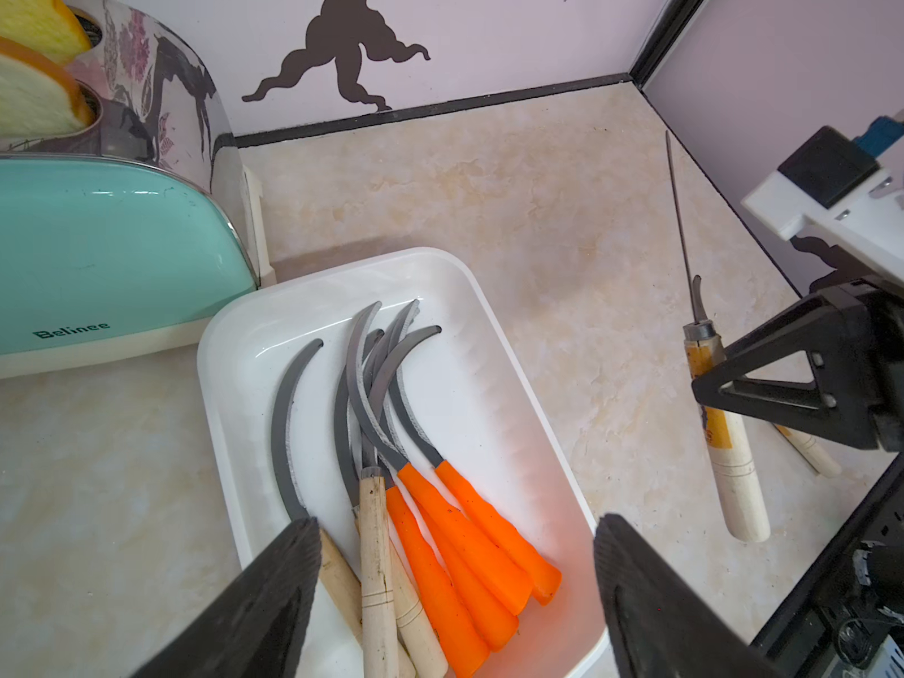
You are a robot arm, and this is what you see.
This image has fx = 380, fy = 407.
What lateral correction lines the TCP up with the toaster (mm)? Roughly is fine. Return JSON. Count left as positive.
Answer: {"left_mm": 219}
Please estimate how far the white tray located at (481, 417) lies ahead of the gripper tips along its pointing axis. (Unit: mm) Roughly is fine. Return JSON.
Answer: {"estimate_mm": 251}
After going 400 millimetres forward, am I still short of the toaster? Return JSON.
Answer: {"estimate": false}
